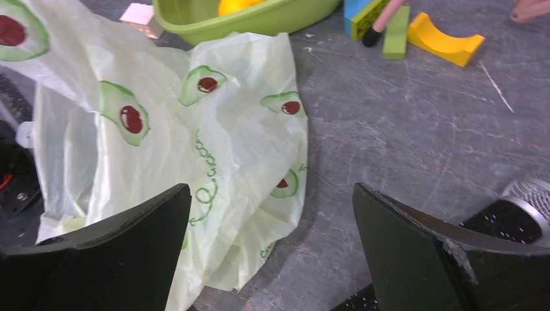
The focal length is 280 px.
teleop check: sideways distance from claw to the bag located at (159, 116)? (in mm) 105 to the left
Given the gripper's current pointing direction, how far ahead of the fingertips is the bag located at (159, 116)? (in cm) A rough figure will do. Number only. 11
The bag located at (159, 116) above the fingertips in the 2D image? yes
